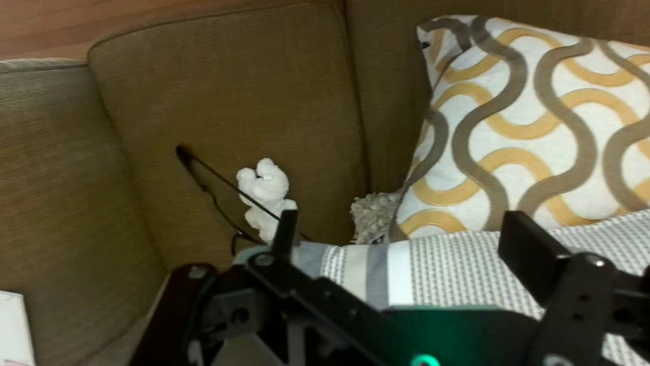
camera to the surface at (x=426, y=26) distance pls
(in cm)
Its depth is about 62.4cm.

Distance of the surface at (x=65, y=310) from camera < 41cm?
no

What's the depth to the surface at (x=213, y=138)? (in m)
That's 0.783m.

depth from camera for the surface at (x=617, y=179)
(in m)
0.429m, roughly.

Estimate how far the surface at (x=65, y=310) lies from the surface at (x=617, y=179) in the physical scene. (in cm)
~94.4cm

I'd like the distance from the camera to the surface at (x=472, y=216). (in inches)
It's 17.4in away.

